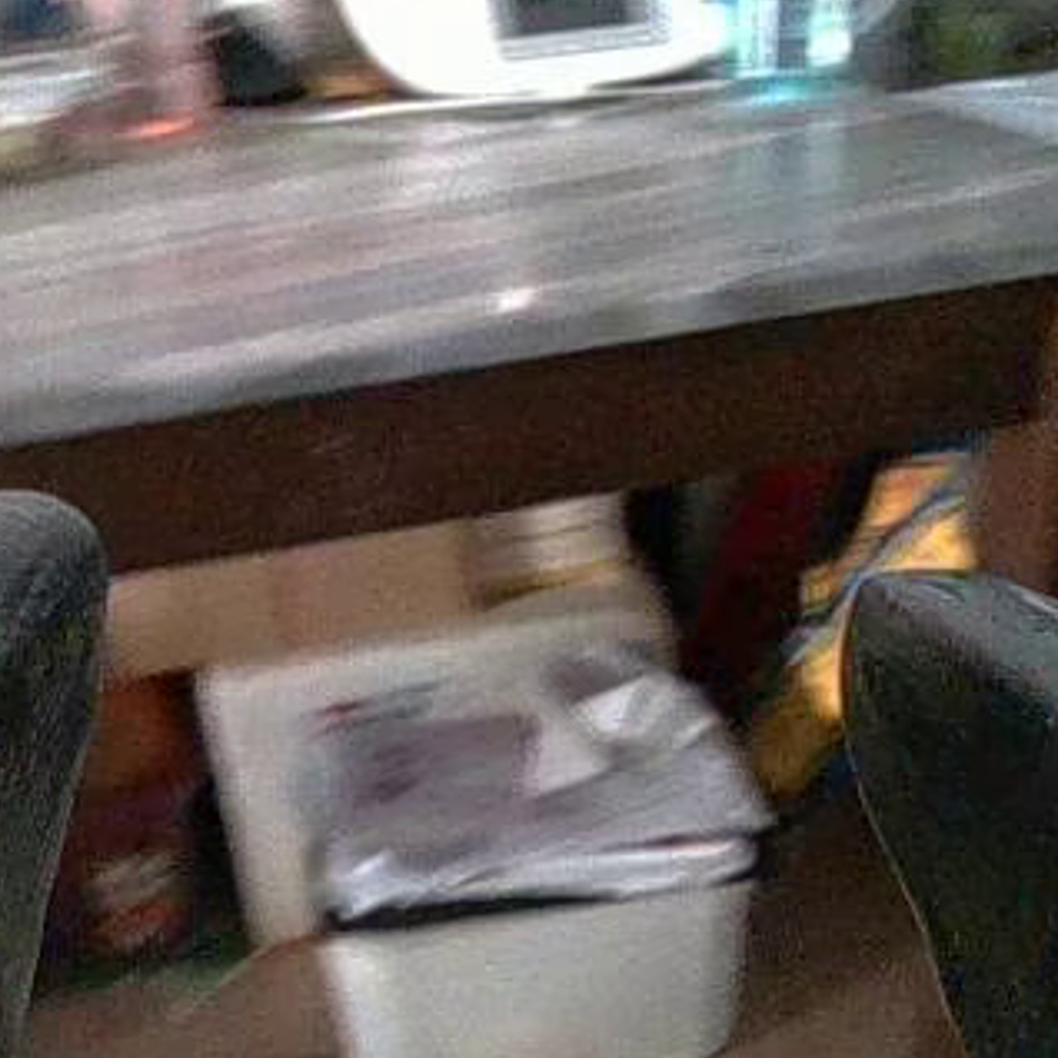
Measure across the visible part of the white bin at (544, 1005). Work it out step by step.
Physical span ~ 30.6 cm
Endpoints: (337, 1033), (736, 981)
Apparent span = sqrt((736 - 337)**2 + (1033 - 981)**2) = 402 px
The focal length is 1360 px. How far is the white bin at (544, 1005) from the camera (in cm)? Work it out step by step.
Depth = focal length * physical span / apparent span = 1360 * 30.6 / 402 = 103.5 cm
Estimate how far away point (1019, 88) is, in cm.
84.3
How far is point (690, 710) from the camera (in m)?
1.011
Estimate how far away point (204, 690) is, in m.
1.109
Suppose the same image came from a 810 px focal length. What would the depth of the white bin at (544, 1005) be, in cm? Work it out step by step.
Depth = focal length * physical span / apparent span = 810 * 30.6 / 402 = 61.7 cm
